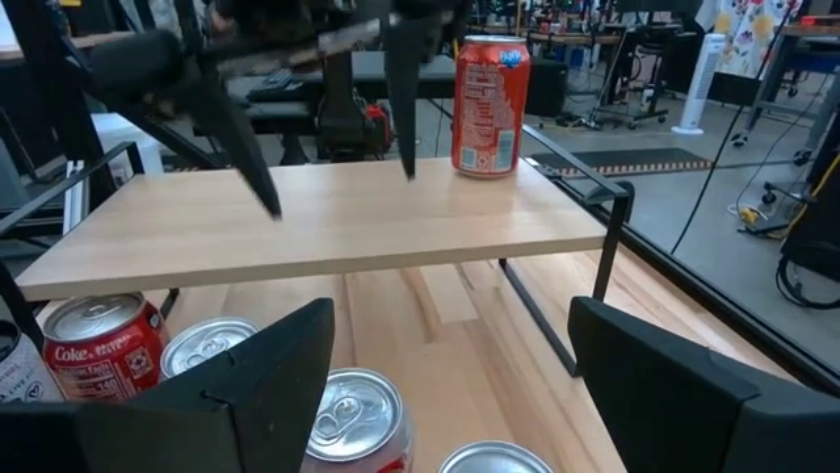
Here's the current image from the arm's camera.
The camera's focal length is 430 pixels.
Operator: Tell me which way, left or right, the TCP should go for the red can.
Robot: right
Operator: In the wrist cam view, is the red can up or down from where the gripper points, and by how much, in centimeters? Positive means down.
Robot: -3.2
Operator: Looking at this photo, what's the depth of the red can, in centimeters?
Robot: 36.9
